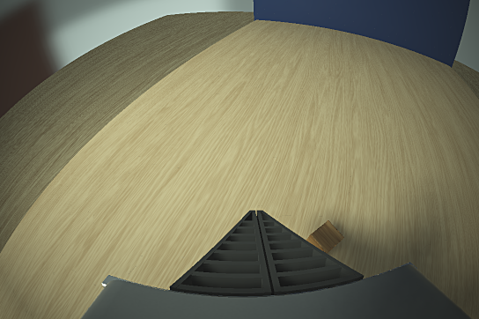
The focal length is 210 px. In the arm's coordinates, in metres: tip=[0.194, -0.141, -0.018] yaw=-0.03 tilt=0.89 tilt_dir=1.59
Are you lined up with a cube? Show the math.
Cube: at (326, 237)
Where the gripper would land if it went straight down: (255, 247)
Gap right in the image ≈ 0.063 m
Gap up in the image ≈ -0.004 m
Image right, in the arm's axes = (cos(yaw), sin(yaw)) = (cos(-0.03), sin(-0.03)) = (1.000, -0.030)
Image up, in the arm's axes = (-sin(yaw), cos(yaw)) = (0.030, 1.000)
Move = gap right × image right + gap up × image up = 0.063 × (1.000, -0.030) + (-0.004) × (0.030, 1.000) = (0.063, -0.006) m
Target = tip + move = (0.194, -0.141) + (0.063, -0.006) = (0.257, -0.147) m
Distance to move = √(0.063² + (-0.006)²) = 0.063 m
Lined up (within 0.02 m)? 0.063 ≥ 0.02, so no
